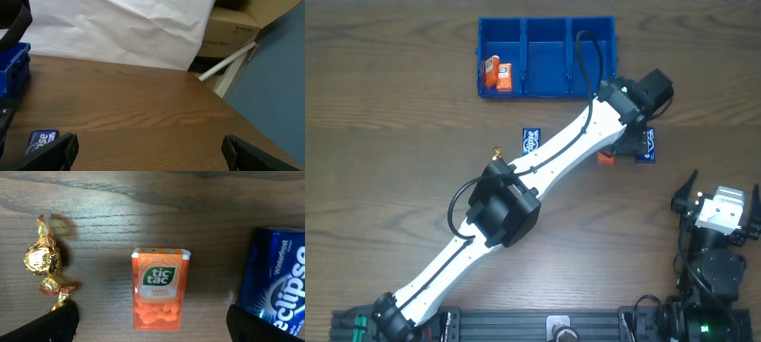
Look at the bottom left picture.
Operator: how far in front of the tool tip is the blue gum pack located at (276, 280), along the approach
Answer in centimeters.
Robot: 1.3 cm.
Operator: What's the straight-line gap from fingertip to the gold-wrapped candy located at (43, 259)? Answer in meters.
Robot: 0.079 m.
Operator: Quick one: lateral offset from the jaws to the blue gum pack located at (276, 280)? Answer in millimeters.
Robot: Right by 78 mm.
